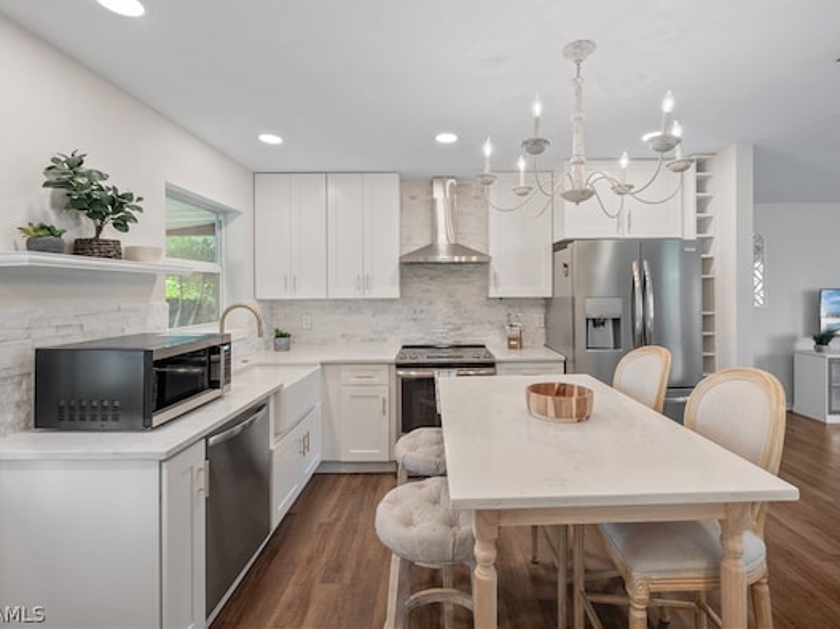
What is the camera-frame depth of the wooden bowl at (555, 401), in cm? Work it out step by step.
Edges: (525, 397), (593, 404)
Actual size across the view ≈ 25.7 cm
Size in pixels = √((593 − 525)² + (404 − 397)²) = 68 px
Focal length ≈ 450 px
Distance = focal length × actual size ÷ size in pixels = 450 × 25.7 ÷ 68 = 170.1 cm
